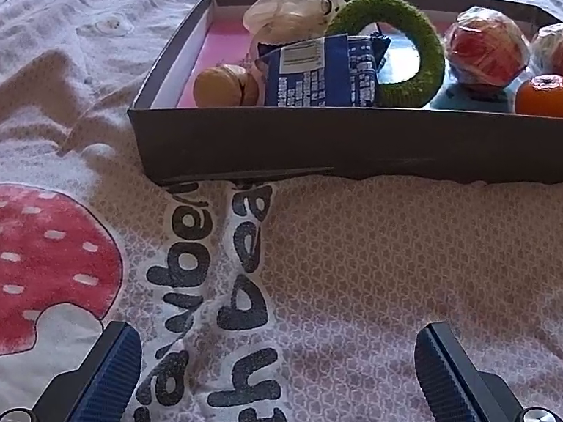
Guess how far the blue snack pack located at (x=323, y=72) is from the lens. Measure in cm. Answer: 19.8 centimetres
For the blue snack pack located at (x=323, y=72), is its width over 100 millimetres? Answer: no
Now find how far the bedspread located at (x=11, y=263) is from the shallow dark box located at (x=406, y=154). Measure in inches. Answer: 6.7 inches
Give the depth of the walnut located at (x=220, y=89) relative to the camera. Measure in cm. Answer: 21.3 centimetres
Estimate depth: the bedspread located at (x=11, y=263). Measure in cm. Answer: 15.0 centimetres
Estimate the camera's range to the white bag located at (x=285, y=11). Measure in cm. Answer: 25.0 centimetres
